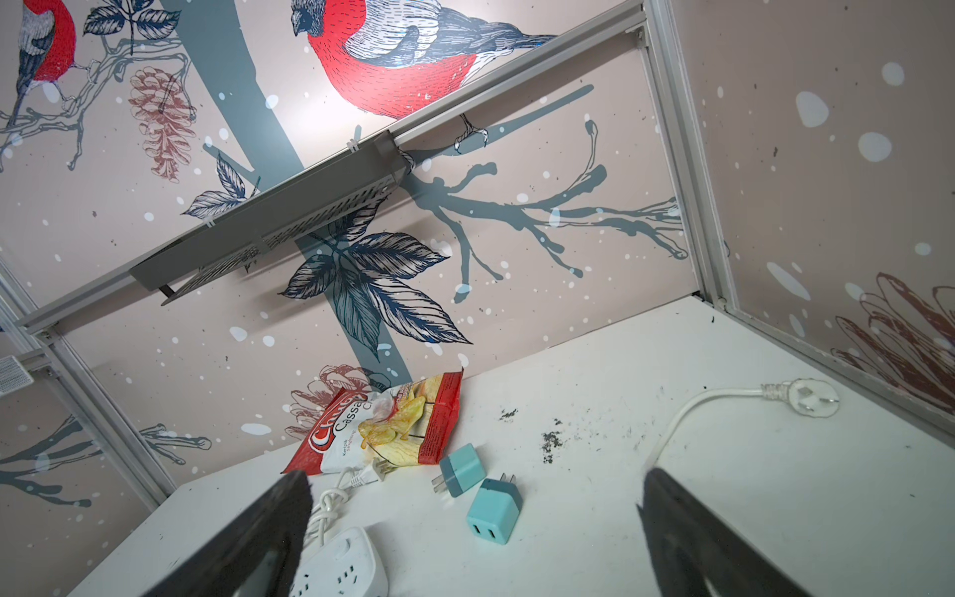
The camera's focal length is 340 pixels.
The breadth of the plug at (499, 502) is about 1.7 in.
